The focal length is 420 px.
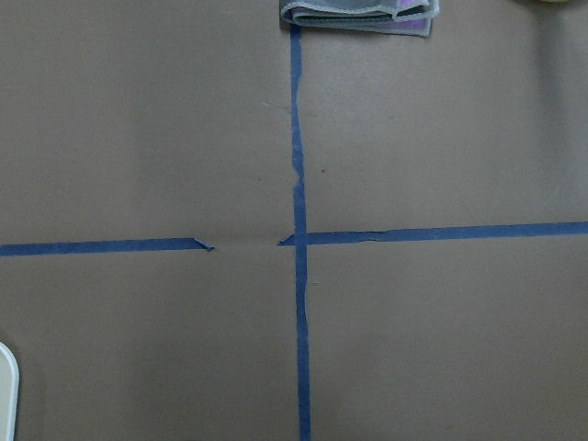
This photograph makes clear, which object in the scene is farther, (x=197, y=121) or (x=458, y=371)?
(x=197, y=121)

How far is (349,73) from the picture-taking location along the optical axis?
37.0cm

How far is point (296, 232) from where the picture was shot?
1.173ft

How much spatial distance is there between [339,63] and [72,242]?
0.277 m

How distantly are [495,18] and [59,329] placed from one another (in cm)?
46.0

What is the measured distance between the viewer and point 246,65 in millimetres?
374

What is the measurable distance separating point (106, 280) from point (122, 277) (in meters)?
0.014

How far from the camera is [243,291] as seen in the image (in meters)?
0.354

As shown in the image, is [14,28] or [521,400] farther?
[14,28]

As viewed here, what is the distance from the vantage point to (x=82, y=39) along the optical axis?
0.381 meters

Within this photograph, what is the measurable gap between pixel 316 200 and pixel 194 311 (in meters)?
0.138

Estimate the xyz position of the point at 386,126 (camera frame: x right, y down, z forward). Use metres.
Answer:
(0.078, -0.080, 0.364)

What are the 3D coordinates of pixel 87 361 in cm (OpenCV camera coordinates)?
(-17.2, 11.8, 35.3)

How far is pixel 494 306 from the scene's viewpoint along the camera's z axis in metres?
0.347

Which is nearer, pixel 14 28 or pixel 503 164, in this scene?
pixel 503 164

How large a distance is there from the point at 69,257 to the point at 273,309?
18.0cm

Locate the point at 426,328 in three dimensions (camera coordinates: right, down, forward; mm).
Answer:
(107, 89, 347)

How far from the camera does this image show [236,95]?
1.218 ft

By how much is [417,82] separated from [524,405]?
28.0 centimetres

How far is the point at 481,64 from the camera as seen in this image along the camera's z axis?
0.368m

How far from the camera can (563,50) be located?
0.367m
